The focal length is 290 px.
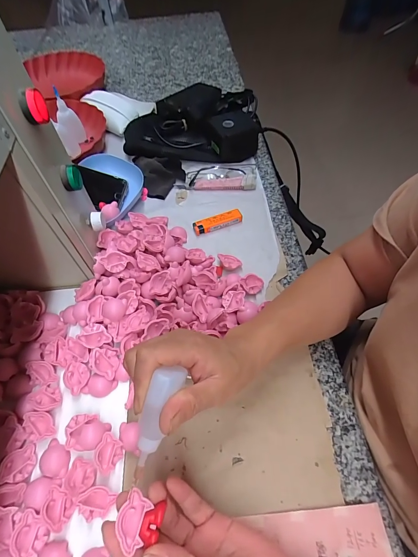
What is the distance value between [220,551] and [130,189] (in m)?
0.495

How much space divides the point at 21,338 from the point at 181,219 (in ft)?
0.955

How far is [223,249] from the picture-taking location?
18.11 inches

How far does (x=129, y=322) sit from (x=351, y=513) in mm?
306

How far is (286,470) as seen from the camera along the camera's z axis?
0.290 m

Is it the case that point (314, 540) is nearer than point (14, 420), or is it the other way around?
point (314, 540)

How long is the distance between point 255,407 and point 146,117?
2.029ft

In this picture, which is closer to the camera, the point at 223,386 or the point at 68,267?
the point at 223,386

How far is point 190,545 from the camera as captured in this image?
221mm

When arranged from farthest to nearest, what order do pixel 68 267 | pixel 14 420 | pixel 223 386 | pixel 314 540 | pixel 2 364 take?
pixel 68 267 > pixel 2 364 > pixel 14 420 > pixel 314 540 > pixel 223 386

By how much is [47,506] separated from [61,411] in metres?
0.087

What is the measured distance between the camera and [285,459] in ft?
0.971

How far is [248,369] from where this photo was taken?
0.829ft

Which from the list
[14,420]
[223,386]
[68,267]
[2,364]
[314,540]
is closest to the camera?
[223,386]

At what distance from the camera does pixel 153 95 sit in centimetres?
75.2

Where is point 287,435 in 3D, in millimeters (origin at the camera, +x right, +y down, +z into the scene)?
(85, 172, 309)

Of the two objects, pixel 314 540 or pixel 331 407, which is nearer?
pixel 314 540

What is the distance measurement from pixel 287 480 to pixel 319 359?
139 mm

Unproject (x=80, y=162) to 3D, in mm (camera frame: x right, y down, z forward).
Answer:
(-228, -203, 519)

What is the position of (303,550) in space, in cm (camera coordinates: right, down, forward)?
(8.6, 25.0, 25.4)

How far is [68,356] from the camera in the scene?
339mm

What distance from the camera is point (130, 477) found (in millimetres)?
295

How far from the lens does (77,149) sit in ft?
1.991
